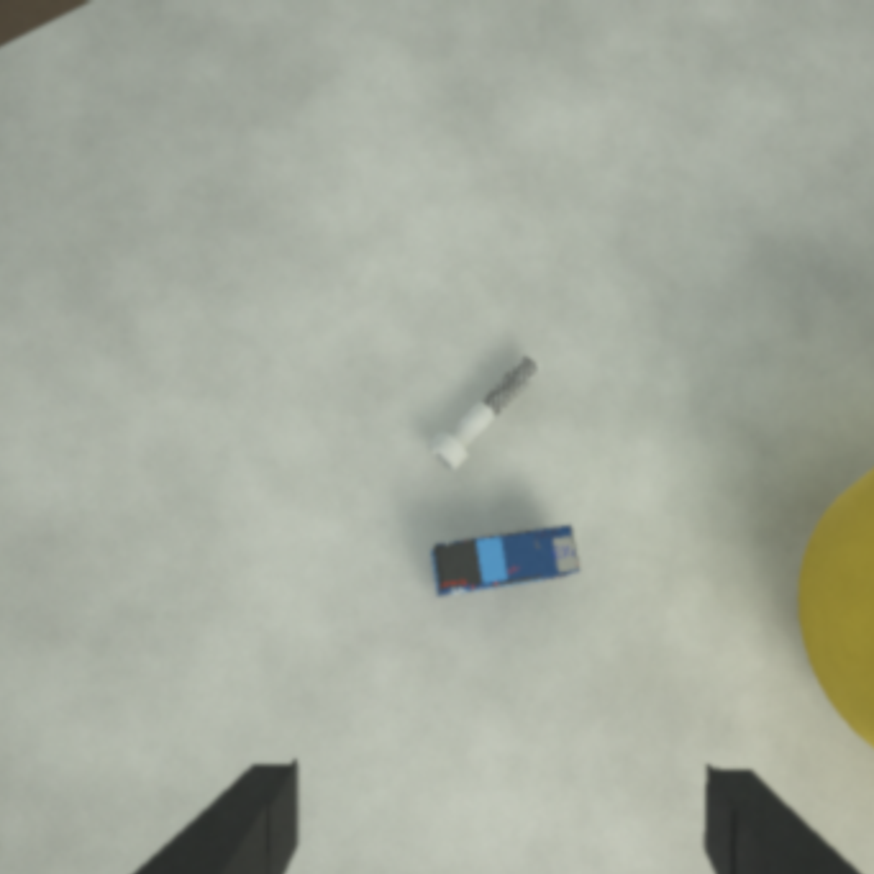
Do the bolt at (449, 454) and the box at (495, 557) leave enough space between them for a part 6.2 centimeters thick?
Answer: no
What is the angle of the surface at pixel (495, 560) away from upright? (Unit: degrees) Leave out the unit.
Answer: 90
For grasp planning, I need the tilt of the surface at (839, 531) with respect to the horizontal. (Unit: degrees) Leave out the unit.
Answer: 80
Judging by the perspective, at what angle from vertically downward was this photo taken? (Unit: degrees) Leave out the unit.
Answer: 16
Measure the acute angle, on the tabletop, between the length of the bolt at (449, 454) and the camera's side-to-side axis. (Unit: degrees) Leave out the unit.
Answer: 47
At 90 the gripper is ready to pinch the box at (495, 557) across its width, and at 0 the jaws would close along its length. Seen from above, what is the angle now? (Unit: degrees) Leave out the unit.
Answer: 10
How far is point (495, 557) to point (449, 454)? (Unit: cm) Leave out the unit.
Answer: 4.7
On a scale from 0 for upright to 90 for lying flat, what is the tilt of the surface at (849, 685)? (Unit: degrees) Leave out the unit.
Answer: 10
